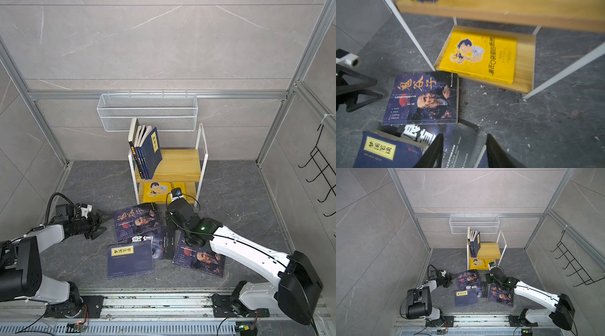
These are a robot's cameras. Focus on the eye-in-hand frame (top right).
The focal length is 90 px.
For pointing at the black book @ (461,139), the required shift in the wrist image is down.
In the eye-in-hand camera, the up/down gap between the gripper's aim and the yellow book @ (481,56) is 3.1 cm up.
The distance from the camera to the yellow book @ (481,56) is 28.0 cm.
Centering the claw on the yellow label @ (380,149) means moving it 21.2 cm left and 15.1 cm down.
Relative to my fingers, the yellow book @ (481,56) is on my right.
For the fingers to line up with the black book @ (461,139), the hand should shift 1.2 cm left.
